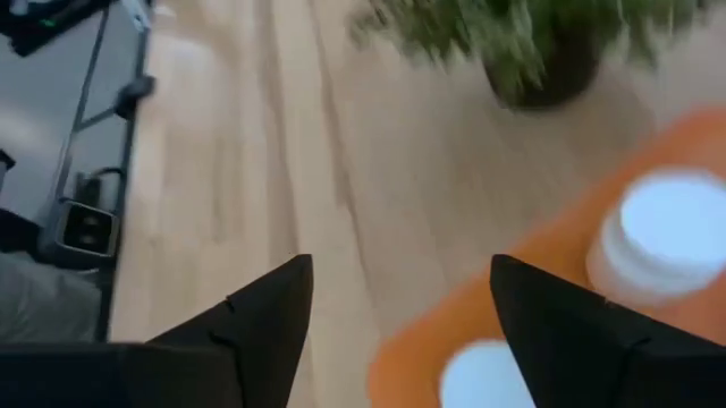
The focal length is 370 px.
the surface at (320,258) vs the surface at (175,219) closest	The surface at (320,258).
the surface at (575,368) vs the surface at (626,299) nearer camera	The surface at (575,368).
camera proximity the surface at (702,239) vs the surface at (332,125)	The surface at (702,239).
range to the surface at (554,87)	21.6 centimetres.
